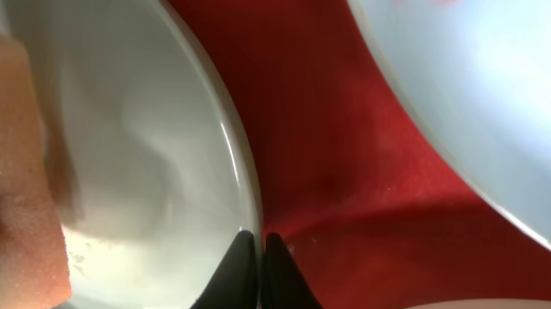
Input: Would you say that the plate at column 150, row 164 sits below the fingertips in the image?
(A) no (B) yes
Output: (A) no
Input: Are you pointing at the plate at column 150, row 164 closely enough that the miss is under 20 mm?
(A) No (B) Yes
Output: (A) No
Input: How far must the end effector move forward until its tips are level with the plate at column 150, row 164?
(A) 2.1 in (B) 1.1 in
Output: (B) 1.1 in
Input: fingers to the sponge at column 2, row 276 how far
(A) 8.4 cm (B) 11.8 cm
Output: (A) 8.4 cm
